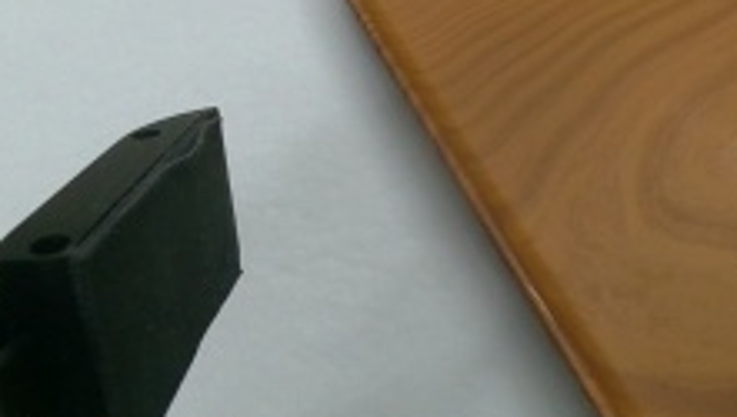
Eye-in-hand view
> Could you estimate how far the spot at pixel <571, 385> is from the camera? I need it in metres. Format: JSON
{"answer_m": 0.145}
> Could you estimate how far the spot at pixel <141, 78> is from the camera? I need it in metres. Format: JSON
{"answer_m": 0.202}
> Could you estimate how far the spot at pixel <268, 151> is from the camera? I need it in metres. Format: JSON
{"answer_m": 0.184}
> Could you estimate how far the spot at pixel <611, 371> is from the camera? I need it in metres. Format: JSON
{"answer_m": 0.141}
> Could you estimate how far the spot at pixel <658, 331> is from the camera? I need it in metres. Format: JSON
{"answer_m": 0.142}
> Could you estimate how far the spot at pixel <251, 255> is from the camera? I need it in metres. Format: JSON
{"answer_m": 0.171}
